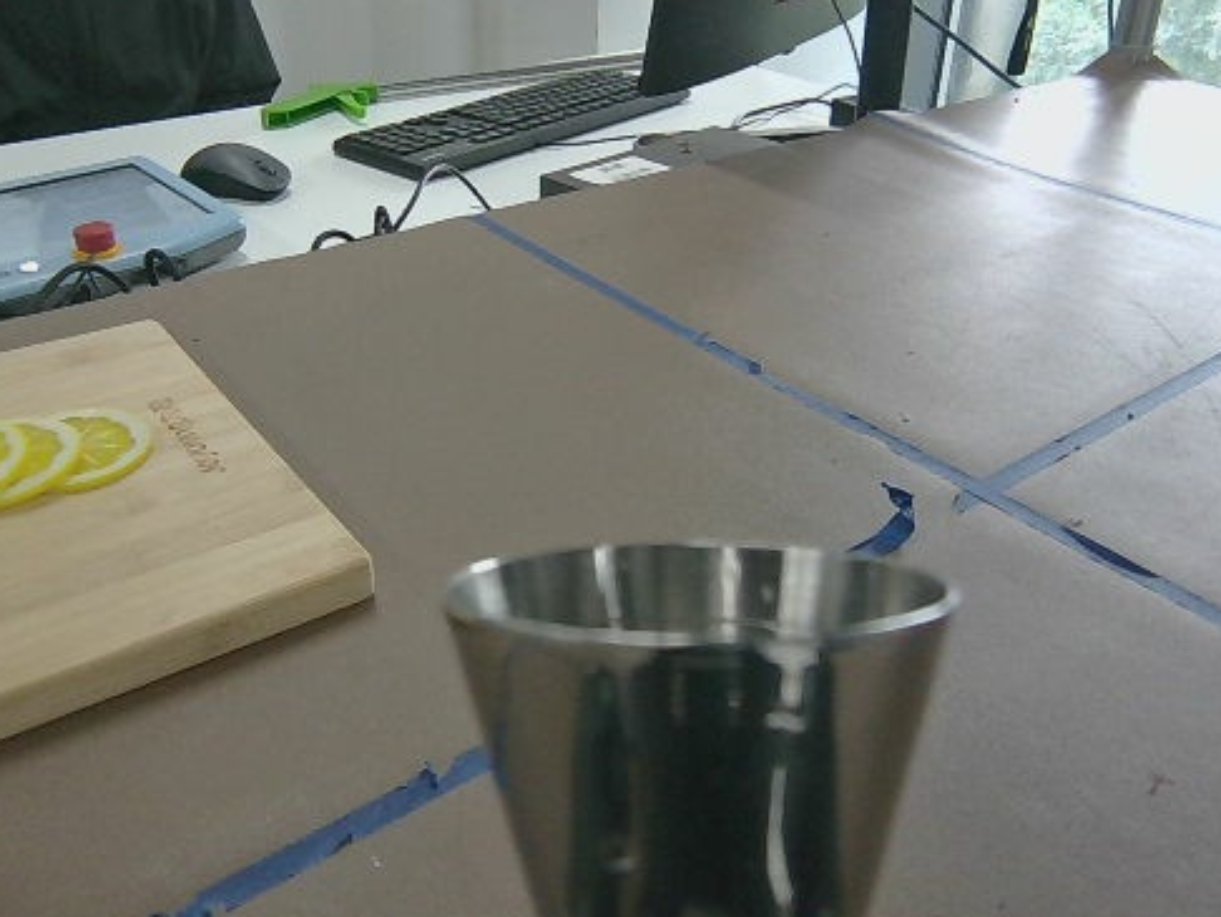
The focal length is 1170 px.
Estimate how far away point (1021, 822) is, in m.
0.34
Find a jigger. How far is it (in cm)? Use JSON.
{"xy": [702, 709], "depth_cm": 9.9}
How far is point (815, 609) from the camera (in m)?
0.16
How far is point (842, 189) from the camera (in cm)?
83.7
